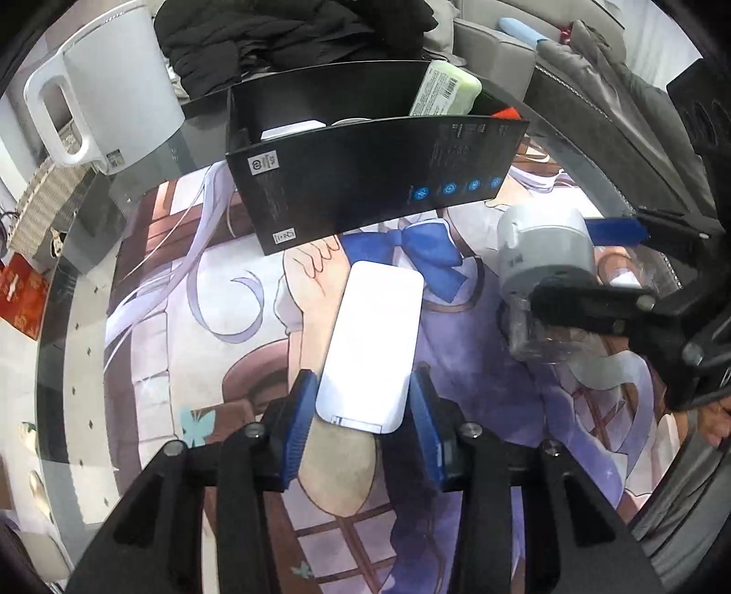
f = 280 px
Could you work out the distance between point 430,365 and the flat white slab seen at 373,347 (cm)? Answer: My estimate is 3 centimeters.
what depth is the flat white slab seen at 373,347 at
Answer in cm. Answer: Depth: 13 centimeters.
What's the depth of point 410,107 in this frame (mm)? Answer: About 205 millimeters.
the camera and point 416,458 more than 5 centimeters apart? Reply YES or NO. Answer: YES
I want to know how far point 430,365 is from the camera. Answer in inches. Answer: I'd estimate 5 inches.
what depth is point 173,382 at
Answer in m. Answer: I'd estimate 0.12 meters.
